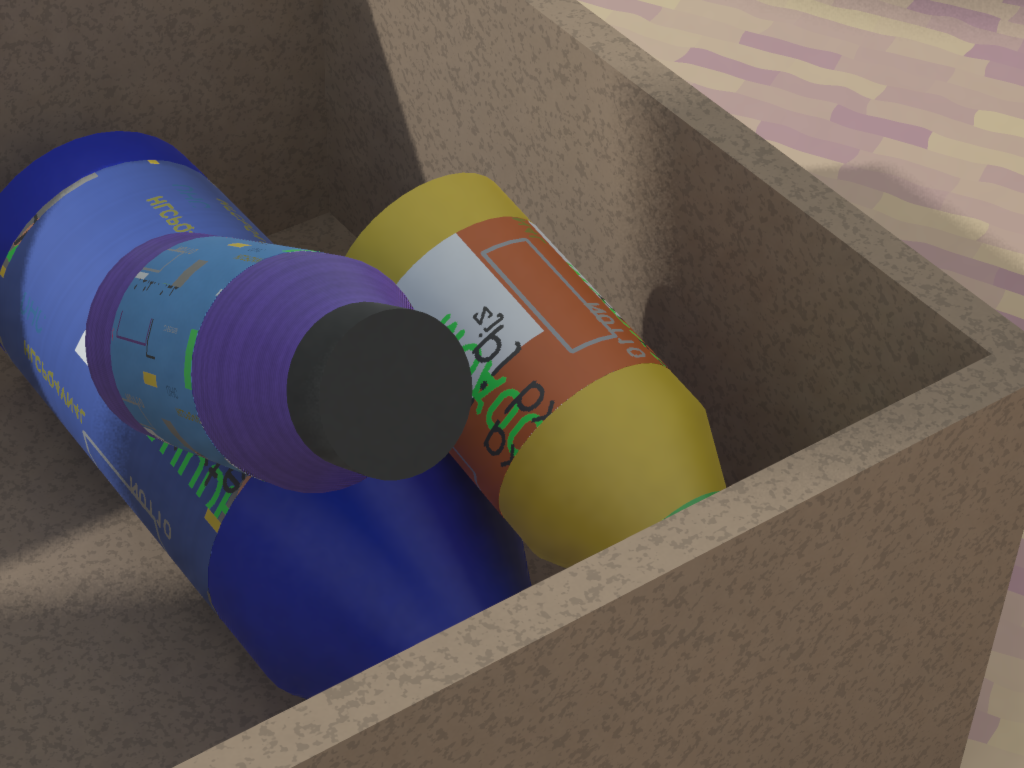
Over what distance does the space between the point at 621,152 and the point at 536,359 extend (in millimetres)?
76

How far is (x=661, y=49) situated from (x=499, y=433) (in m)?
0.303

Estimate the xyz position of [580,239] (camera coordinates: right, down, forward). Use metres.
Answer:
(0.016, -0.034, 0.506)

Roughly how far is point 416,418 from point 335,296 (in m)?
0.027

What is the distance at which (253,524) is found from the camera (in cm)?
44.5

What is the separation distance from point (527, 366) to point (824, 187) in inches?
2.87

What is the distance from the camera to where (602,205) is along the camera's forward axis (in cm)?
49.2

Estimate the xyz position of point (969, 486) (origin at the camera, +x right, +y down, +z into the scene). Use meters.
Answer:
(0.086, 0.019, 0.400)

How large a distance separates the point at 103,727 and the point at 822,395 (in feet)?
0.574

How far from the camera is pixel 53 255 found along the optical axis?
19.83 inches

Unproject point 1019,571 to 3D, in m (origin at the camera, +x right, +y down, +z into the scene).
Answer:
(0.125, 0.046, 0.522)

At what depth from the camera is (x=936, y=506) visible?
397mm

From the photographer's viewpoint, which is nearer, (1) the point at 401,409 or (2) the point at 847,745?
(1) the point at 401,409

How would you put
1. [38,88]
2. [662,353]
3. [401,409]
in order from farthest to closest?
[38,88] → [662,353] → [401,409]

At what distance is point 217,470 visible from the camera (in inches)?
17.90

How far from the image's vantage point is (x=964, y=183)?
644mm

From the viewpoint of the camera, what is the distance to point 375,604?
17.05 inches

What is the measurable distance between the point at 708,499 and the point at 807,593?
34 millimetres

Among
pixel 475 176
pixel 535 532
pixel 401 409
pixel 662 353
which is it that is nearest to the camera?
pixel 401 409

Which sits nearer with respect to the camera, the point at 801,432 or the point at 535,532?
the point at 535,532

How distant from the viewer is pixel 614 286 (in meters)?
0.501

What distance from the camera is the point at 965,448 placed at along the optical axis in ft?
1.282

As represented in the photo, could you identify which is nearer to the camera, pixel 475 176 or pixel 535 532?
pixel 535 532
